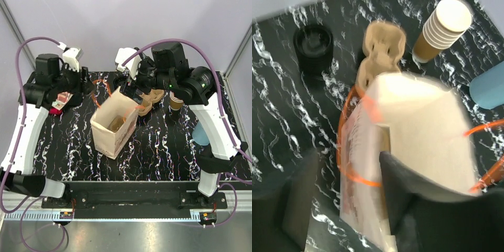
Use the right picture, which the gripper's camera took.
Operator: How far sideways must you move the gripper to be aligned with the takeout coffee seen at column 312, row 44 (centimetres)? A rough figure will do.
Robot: Left 9 cm
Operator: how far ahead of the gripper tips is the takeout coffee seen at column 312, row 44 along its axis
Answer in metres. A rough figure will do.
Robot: 0.37 m
